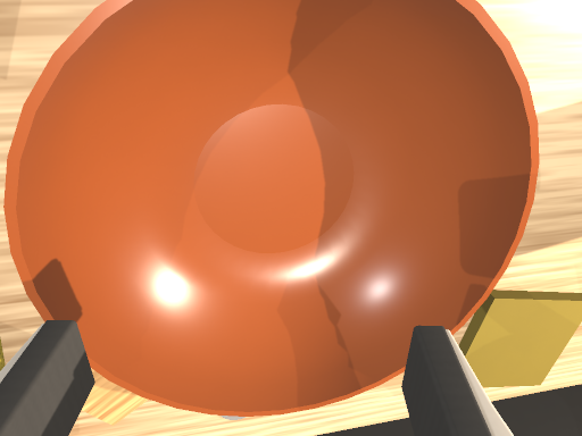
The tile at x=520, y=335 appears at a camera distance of 0.261 m.
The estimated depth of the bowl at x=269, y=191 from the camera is 0.184 m.
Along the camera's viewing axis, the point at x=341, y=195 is 0.192 m out.
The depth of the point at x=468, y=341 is 0.258 m.
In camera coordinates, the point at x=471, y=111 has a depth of 0.153 m.
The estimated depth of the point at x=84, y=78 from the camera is 0.117 m.
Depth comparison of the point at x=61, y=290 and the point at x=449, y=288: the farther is the point at x=449, y=288.
